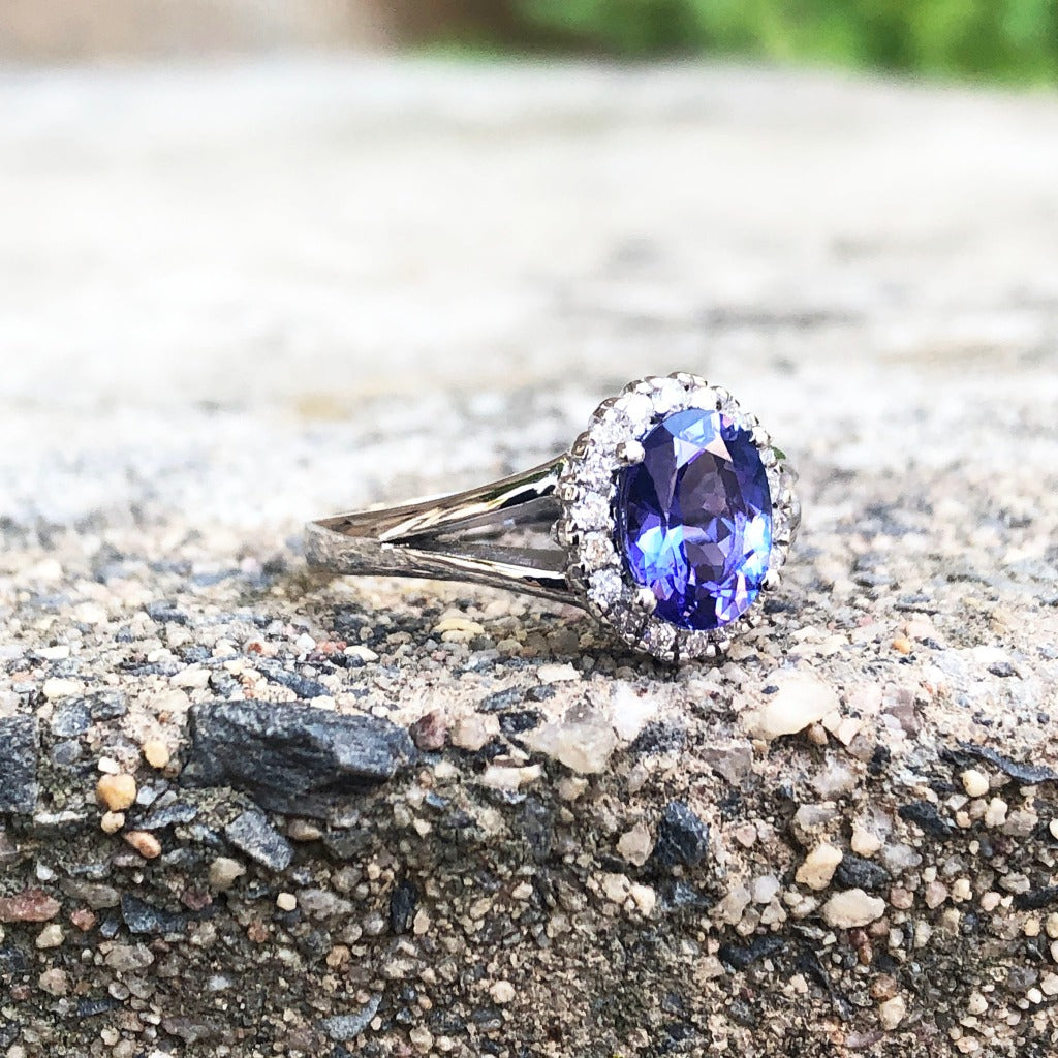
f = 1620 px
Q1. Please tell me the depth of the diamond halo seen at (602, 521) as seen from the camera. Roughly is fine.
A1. 69 mm.

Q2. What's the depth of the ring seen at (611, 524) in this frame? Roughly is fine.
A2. 69 mm.

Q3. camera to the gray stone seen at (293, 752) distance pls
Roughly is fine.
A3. 64 mm.

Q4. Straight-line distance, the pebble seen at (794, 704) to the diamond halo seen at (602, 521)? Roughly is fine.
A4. 11 mm.

